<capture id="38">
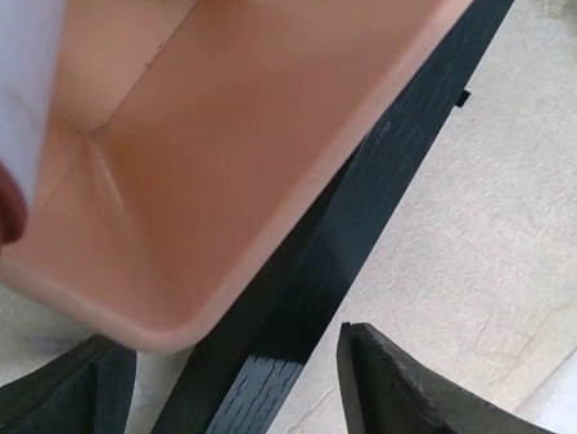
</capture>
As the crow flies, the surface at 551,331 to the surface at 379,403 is 13.7 cm.
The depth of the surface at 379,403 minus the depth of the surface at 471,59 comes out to -2.9 cm.
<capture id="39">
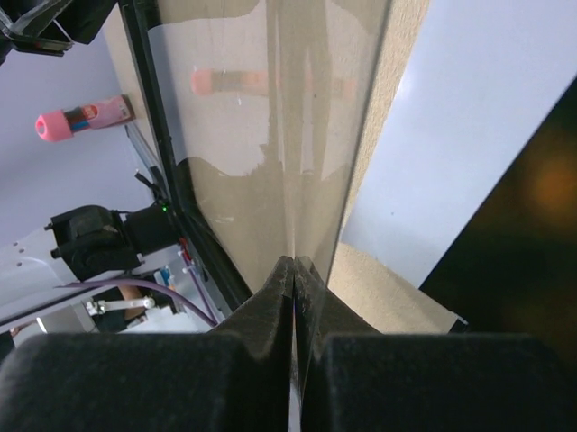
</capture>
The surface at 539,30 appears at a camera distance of 7.3 cm.
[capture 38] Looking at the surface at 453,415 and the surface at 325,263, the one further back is the surface at 325,263.
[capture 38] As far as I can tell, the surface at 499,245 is 19.1 cm from the camera.
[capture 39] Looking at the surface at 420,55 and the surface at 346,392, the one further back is the surface at 420,55.
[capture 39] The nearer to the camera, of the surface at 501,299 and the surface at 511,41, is the surface at 511,41.
